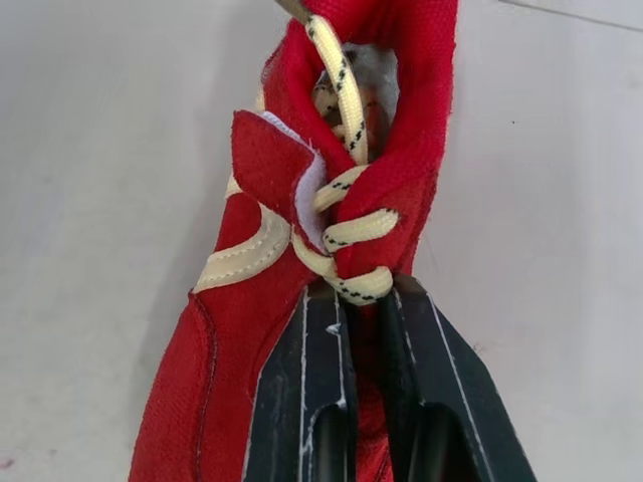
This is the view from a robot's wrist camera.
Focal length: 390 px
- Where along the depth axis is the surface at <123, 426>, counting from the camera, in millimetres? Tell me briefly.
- The estimated depth of the surface at <123, 426> from the camera is 109 millimetres.
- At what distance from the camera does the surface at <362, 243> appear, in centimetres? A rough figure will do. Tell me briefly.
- Along the camera's viewing axis, the surface at <362, 243> is 8 centimetres out.
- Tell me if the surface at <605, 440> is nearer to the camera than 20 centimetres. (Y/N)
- Y
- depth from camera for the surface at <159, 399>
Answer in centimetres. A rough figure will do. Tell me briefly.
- In camera coordinates, the surface at <159, 399> has a depth of 10 centimetres.
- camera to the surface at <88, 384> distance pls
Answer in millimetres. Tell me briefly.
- The surface at <88, 384> is at a depth of 111 millimetres.
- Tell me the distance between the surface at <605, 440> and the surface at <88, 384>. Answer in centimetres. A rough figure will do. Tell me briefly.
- distance from the surface at <605, 440> to the surface at <88, 384> is roughly 15 centimetres
